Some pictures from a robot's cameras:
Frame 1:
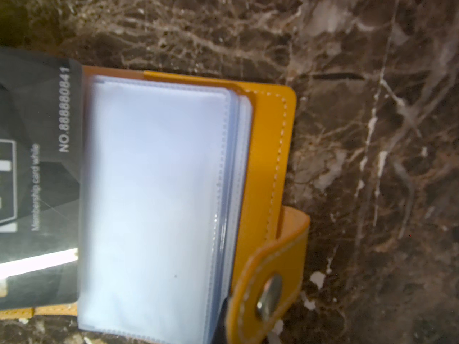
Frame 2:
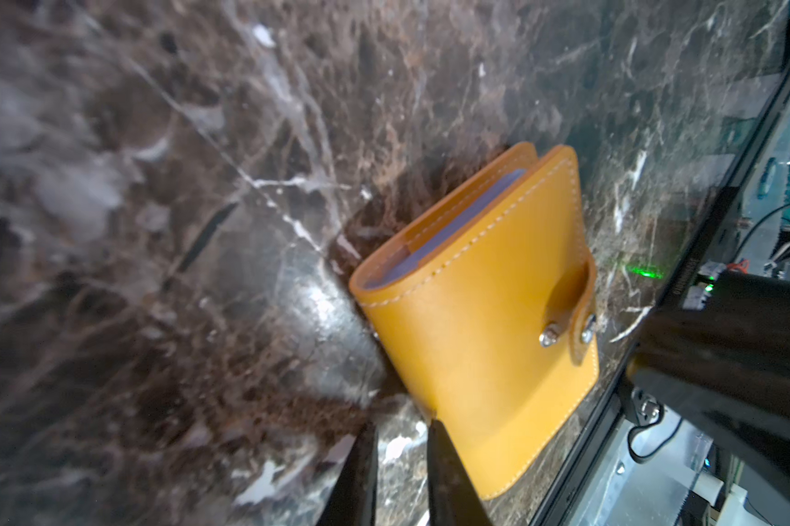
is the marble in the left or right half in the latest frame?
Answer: left
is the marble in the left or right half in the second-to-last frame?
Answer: right
